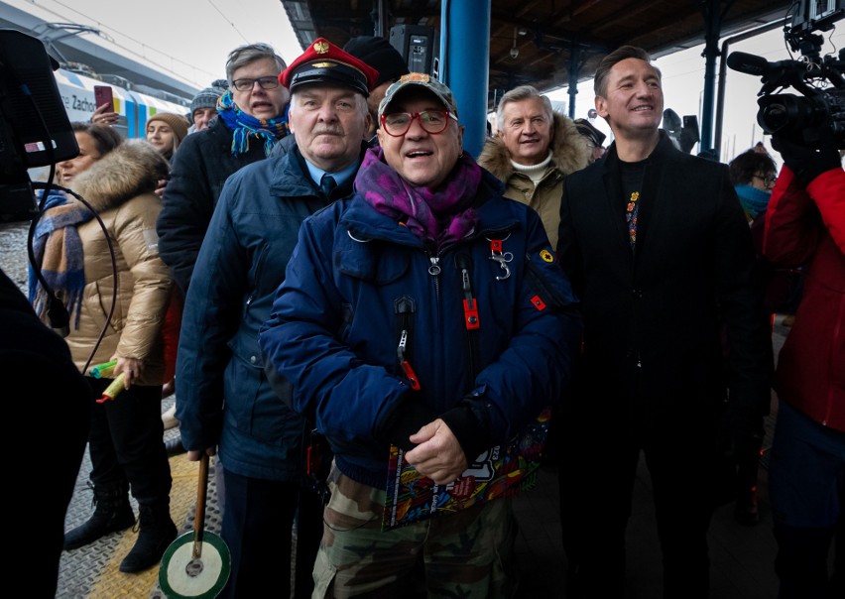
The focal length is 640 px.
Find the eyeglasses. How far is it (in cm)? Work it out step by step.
Position in the image: (424, 119)
Endpoints: (382, 124), (456, 118)
Size in the image = sqrt((456 - 382)^2 + (124 - 118)^2) = 74 px
True size ≈ 15.6 cm
Depth = focal length * true size / size in the image = 640 * 15.6 / 74 = 134.9 cm
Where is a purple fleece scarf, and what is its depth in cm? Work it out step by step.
Position in the image: (422, 201)
Endpoints: (355, 179), (476, 215)
Size in the image = sqrt((476 - 355)^2 + (215 - 179)^2) = 126 px
True size ≈ 25.5 cm
Depth = focal length * true size / size in the image = 640 * 25.5 / 126 = 129.5 cm
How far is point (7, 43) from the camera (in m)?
1.029
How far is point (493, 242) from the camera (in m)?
1.296
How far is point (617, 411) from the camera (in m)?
1.581
